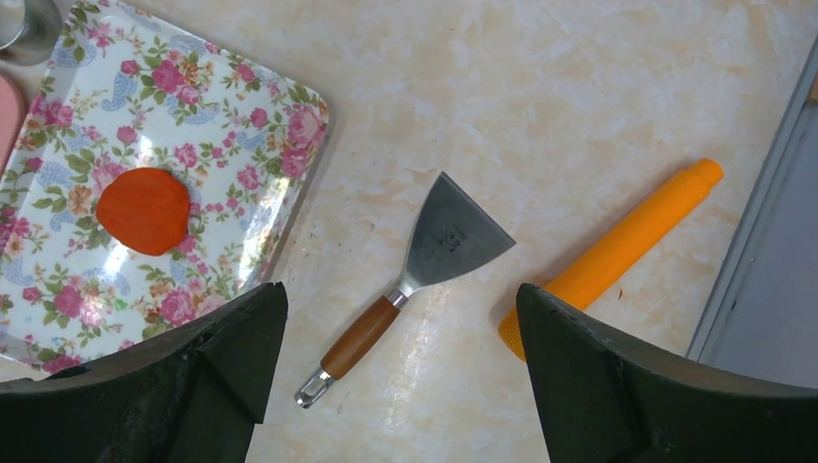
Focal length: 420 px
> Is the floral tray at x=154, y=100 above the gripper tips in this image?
yes
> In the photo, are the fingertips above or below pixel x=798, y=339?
above
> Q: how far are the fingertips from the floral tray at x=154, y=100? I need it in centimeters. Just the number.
30.7
